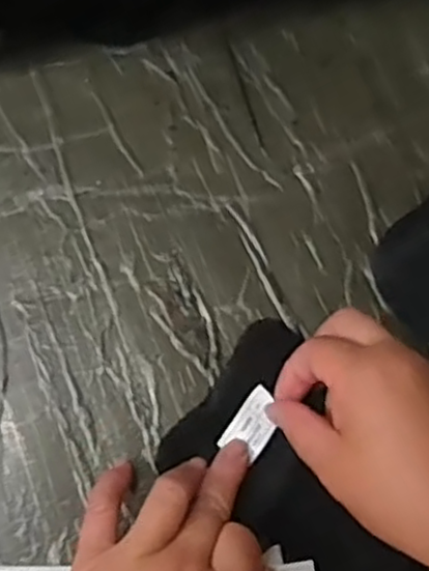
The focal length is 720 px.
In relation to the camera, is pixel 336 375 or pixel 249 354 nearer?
pixel 336 375

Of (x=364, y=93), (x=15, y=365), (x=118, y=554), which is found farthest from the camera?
(x=364, y=93)

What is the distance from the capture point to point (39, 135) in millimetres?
423

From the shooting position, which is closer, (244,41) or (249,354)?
(249,354)

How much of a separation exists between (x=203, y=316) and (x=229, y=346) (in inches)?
0.86

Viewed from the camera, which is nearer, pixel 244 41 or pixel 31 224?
pixel 31 224

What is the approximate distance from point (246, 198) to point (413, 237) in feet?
0.317

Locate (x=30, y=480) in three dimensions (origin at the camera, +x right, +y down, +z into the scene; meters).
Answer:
(-0.097, 0.102, 0.376)

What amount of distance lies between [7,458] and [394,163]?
0.280 m

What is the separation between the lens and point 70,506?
37.6cm

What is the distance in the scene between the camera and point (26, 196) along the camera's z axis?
1.356ft

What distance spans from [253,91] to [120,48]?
0.088m

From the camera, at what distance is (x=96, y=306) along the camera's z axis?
15.92 inches

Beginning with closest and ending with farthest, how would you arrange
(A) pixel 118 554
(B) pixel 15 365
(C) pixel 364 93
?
(A) pixel 118 554 → (B) pixel 15 365 → (C) pixel 364 93

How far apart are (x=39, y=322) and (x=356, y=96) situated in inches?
9.34

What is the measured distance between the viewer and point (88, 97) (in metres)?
0.432

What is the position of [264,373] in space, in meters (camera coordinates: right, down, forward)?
(0.026, 0.046, 0.397)

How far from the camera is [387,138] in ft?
1.464

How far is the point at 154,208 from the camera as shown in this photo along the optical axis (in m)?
0.421

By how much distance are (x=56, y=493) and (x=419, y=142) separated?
0.293 meters

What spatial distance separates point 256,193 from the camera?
0.432 metres

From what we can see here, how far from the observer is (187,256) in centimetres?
41.7

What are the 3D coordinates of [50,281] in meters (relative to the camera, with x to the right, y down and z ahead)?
(-0.094, -0.003, 0.404)
